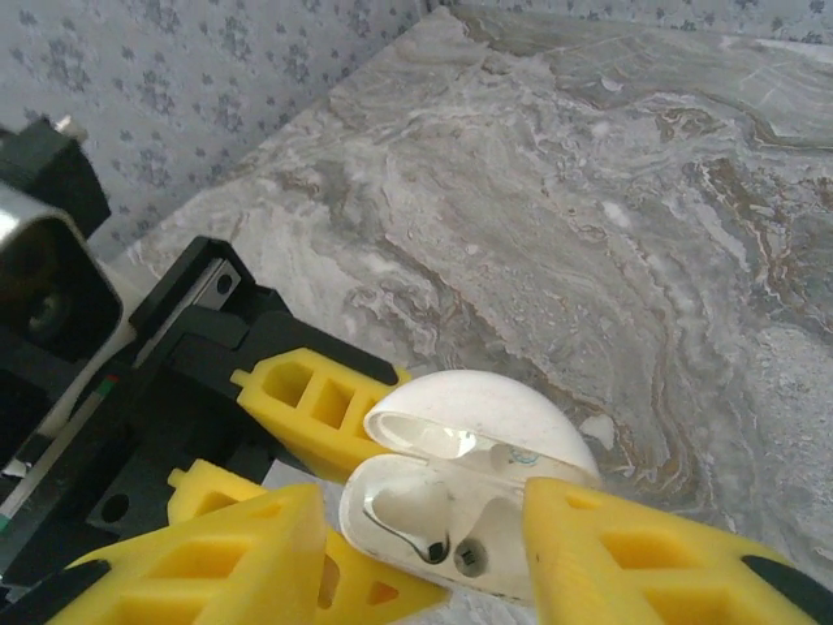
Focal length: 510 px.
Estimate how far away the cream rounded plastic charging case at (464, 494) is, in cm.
10.0
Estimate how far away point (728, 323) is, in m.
0.313
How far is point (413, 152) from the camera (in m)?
0.522
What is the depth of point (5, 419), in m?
0.092
